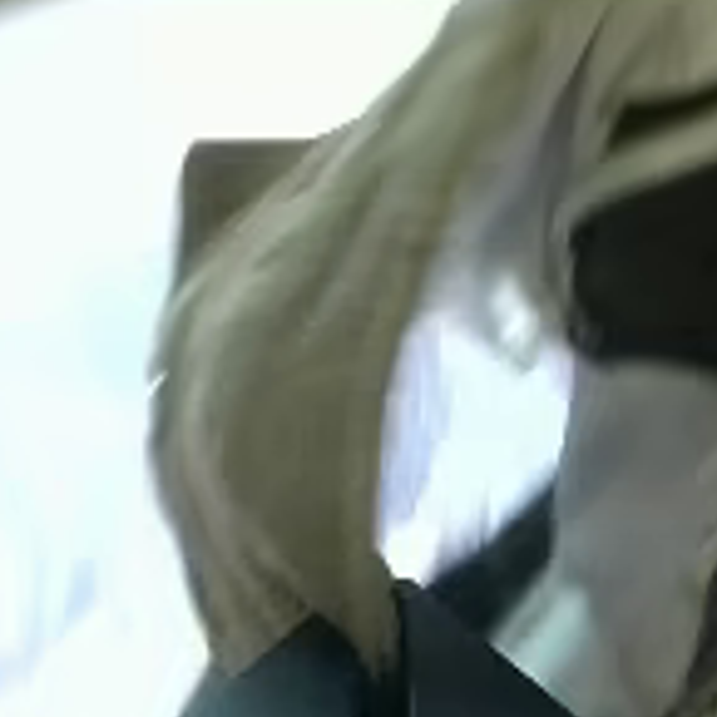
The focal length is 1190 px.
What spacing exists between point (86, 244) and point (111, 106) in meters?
0.08

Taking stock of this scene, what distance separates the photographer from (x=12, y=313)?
0.53 meters

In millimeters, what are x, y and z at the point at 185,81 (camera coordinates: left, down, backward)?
(85, -136, -590)

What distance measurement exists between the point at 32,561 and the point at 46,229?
163mm

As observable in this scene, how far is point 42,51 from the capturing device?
1.984 feet

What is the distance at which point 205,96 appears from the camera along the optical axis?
58.5cm

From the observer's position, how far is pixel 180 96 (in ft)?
1.92

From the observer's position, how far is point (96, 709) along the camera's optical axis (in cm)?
44.1

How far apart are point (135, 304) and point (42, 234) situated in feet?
0.20

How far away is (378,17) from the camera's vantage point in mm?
601

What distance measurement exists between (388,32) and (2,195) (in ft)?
0.67

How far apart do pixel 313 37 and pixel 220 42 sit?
4.7 cm

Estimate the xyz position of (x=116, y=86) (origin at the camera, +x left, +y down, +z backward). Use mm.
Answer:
(119, -134, -591)

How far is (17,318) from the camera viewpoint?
52.9 centimetres

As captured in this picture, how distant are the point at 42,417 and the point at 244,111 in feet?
0.59

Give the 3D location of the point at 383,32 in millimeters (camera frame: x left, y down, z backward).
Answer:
(-12, -161, -595)

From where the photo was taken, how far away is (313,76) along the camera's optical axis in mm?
586

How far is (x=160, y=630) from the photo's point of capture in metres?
0.45
